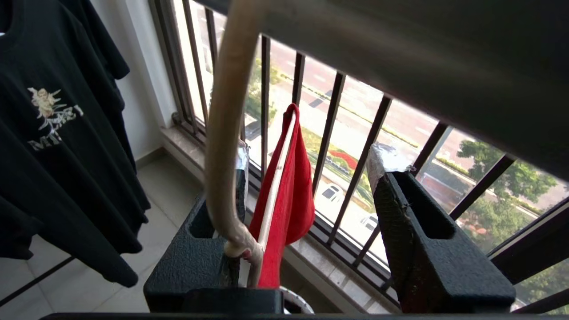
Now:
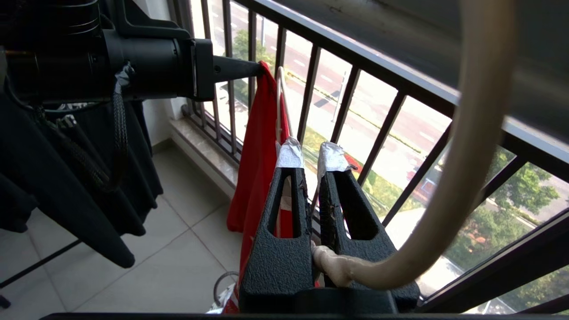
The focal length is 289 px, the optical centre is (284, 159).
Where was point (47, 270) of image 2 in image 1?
[42, 289]
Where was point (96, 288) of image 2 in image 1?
[94, 304]
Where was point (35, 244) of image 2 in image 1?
[28, 263]
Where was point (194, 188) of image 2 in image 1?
[189, 196]
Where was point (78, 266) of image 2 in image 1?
[74, 282]
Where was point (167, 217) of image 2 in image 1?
[163, 227]
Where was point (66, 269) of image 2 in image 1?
[62, 286]
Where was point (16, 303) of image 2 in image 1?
out of view
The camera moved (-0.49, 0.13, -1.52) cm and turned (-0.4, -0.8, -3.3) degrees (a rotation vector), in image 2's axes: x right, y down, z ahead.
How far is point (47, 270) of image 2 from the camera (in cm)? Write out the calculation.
Match in image 1: (42, 289)
Lens distortion: small
Corrected for the turn = (42, 289) rotated by (0.4, 0.8, 3.3) degrees = (43, 271)
Shift in x = 43 - 47 = -4 px, too small to triangulate
Depth by eye ≈ 133.6 cm
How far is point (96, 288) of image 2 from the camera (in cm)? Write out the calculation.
Match in image 1: (94, 304)
Lens distortion: small
Corrected for the turn = (94, 304) rotated by (0.4, 0.8, 3.3) degrees = (93, 289)
Shift in x = 93 - 96 = -3 px, too small to triangulate
Depth by eye ≈ 129.8 cm
